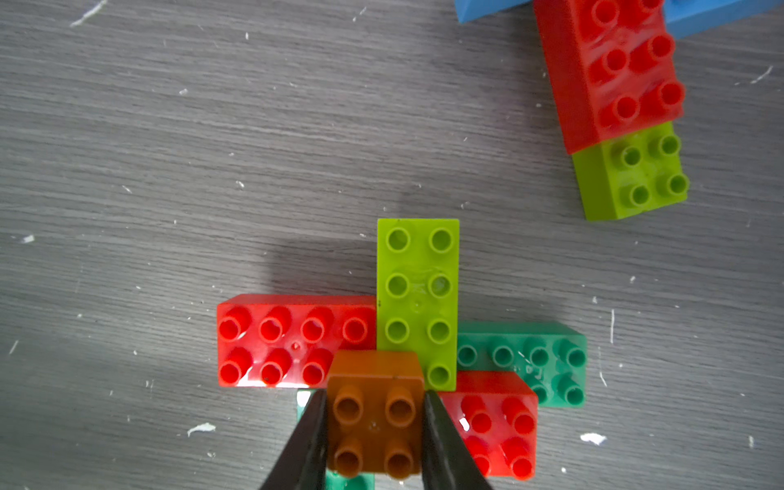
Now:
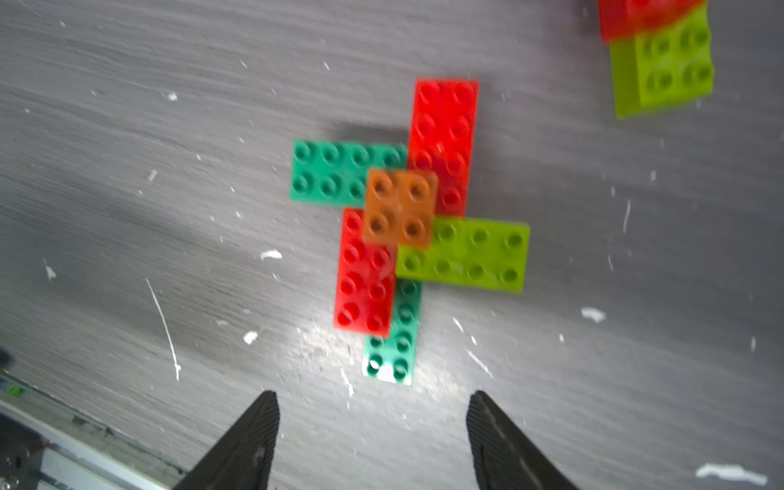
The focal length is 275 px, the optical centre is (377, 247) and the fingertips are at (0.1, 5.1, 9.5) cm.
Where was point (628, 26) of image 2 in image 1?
[597, 140]
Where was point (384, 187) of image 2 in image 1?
[350, 408]
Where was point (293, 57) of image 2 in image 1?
[194, 175]
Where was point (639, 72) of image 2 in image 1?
[610, 184]
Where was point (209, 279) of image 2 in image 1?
[119, 474]
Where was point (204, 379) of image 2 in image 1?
out of view
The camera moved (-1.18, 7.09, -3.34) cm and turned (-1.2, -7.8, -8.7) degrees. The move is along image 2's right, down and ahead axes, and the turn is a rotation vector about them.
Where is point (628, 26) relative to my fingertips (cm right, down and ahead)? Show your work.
Match in image 1: (597, 140)
Lens distortion: small
Without the rotation = (597, 140) rotated by (1.2, 7.8, 8.7) degrees = (686, 161)
Disparity in y = 161 - 26 = 135 px
Pixels from centre = 161 - 247 = -86 px
Depth = (focal length * move down - pixels from centre * move ahead) / disparity = (275 * 7.09 - (-86) * (-3.34)) / 135 = (1949.75 - 287.24) / 135 = 1662.51 / 135 = 12.3 cm
Right of the camera ~ 11.3 cm
Down from the camera ~ -9.2 cm
From the fingertips = (right, down, depth) - fingertips = (11.3, -9.2, 12.3) - (0.1, 5.1, 9.5) = (11.2, -14.3, 2.8) cm
Between the fingers? no
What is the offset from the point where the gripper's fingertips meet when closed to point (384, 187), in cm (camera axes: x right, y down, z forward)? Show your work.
Match in image 1: (350, 408)
Lens distortion: small
Without the rotation = (350, 408) rotated by (1.2, 7.8, 8.7) degrees = (364, 396)
Disparity in y = 396 - 187 = 209 px
Pixels from centre = 396 - 247 = 149 px
Depth = (focal length * move down - pixels from centre * move ahead) / disparity = (275 * 7.09 - 149 * (-3.34)) / 209 = (1949.75 - (-497.66)) / 209 = 2447.41 / 209 = 11.7 cm
Right of the camera ~ 0.3 cm
Down from the camera ~ -2.4 cm
From the fingertips = (right, down, depth) - fingertips = (0.3, -2.4, 11.7) - (0.1, 5.1, 9.5) = (0.2, -7.5, 2.2) cm
Between the fingers? no
